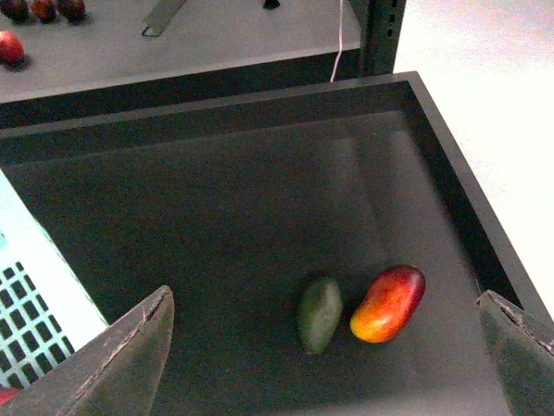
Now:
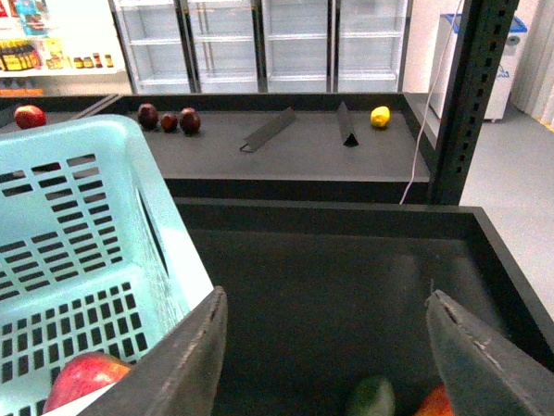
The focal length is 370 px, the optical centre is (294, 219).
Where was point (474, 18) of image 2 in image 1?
out of view
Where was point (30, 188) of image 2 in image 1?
out of view
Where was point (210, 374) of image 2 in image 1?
on the gripper
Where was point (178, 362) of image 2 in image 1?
on the gripper
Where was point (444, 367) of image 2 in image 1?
on the gripper
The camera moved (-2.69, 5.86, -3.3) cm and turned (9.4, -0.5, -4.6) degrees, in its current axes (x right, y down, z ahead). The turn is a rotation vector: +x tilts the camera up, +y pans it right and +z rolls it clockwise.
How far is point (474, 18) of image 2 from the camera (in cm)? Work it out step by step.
Same point in image 1: out of view, so can't triangulate
Depth by eye ~ 59.5 cm
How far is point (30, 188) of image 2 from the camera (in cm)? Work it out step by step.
Same point in image 1: out of view, so can't triangulate
Depth by eye ~ 36.1 cm
